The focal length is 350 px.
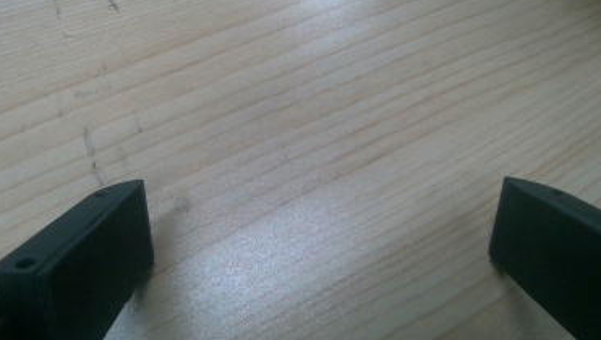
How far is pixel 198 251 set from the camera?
9.7 cm

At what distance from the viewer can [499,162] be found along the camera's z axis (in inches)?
4.47

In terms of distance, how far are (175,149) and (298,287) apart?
5.7cm

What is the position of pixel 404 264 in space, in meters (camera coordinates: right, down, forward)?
(0.028, 0.026, 0.098)

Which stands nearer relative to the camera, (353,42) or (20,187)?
(20,187)

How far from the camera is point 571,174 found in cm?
11.3

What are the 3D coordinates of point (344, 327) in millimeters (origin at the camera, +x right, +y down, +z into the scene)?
(11, 40, 90)

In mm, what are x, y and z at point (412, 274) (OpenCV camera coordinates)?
(30, 29, 97)

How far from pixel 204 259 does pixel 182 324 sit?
0.056ft

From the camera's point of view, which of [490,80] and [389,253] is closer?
[389,253]

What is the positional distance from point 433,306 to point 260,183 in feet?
0.192

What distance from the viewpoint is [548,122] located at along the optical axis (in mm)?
121

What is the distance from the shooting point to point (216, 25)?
136 millimetres

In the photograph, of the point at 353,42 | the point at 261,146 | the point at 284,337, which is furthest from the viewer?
the point at 353,42

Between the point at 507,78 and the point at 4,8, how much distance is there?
197 mm

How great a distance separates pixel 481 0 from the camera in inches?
5.83

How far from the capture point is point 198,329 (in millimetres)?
89

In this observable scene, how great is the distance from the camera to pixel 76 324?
0.058 m

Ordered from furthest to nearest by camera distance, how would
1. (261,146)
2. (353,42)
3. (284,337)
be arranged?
(353,42), (261,146), (284,337)

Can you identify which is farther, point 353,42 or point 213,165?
point 353,42

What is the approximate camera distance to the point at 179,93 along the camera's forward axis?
121 millimetres

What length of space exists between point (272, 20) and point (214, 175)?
7.0cm

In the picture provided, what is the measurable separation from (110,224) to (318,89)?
0.081 meters
